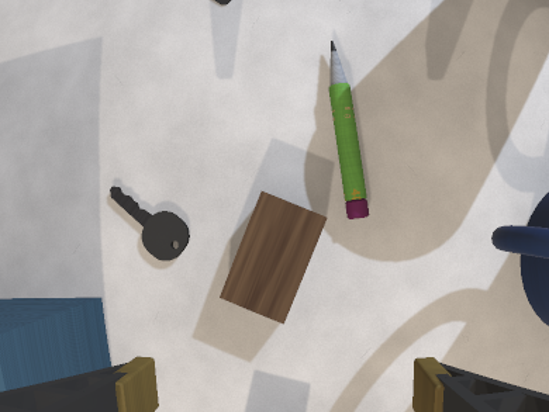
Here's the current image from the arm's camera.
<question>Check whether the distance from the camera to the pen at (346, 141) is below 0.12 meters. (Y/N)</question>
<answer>N</answer>
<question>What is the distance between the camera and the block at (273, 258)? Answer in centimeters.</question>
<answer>18.9 centimeters</answer>
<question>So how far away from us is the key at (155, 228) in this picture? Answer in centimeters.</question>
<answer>21.0 centimeters</answer>
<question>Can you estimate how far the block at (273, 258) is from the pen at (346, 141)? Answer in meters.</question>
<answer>0.061 meters</answer>
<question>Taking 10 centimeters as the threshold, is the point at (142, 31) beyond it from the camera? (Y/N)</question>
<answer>Y</answer>
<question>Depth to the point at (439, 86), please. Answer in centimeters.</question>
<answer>20.3 centimeters</answer>
